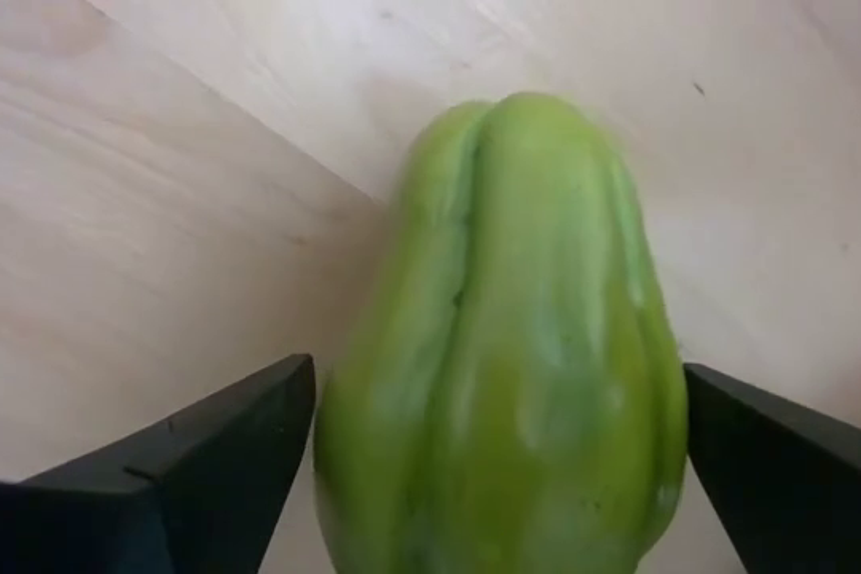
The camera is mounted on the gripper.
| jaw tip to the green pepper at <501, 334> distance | 1.0 in |
